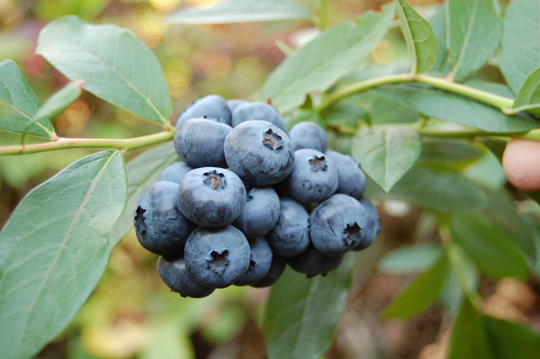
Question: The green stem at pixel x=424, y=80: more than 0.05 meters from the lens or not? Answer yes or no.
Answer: yes

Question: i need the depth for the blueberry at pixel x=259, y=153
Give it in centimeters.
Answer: 8.0

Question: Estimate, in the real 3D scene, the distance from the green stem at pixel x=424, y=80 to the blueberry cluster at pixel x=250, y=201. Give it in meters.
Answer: 0.063

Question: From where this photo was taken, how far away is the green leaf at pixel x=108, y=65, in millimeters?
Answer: 103

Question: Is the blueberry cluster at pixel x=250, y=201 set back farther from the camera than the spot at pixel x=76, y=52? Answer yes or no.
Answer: no

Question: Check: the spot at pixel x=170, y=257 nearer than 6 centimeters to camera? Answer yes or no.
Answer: no

